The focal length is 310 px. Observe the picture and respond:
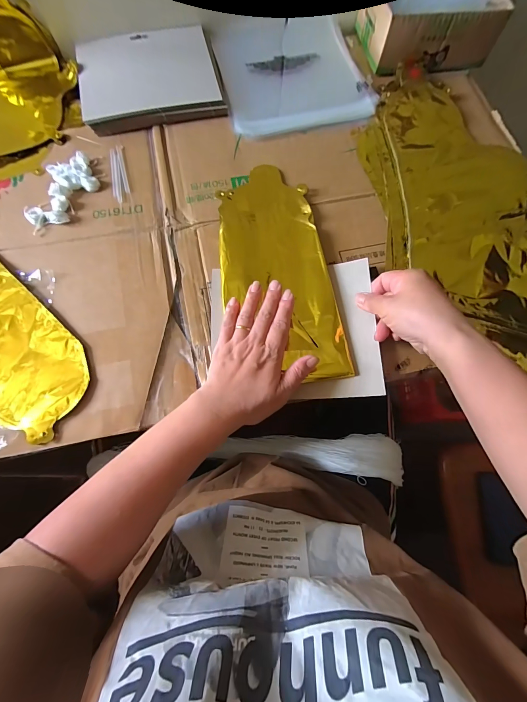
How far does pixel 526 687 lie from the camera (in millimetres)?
176

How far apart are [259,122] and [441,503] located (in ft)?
2.567

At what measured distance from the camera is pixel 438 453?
65.9 centimetres

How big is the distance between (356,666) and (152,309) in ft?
1.162

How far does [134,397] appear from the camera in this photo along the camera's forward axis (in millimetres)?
338

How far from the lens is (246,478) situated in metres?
0.452

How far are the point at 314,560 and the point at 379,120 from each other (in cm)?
58.8

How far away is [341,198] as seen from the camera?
0.419 meters

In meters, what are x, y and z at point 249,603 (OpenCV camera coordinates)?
(-0.010, 0.172, 0.209)

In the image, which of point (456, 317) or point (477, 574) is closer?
point (456, 317)

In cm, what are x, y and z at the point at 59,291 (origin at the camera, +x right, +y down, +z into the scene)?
(-24.7, -7.2, 37.3)

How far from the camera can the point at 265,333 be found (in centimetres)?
33.2

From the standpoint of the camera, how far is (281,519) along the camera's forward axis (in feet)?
1.162

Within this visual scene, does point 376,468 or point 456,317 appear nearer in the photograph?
point 456,317

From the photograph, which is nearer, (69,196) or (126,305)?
(126,305)

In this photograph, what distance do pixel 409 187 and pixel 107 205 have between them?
41.2cm

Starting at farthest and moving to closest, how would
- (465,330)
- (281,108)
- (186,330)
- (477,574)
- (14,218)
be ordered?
(477,574) > (281,108) > (14,218) > (186,330) > (465,330)

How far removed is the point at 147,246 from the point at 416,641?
445 mm

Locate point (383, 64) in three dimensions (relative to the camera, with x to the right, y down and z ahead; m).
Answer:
(0.188, -0.450, 0.483)

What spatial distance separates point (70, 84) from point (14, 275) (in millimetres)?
339

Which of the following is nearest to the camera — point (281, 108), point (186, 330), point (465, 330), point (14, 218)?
point (465, 330)

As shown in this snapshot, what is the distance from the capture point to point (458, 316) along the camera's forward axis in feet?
0.913

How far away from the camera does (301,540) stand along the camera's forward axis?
0.333 metres
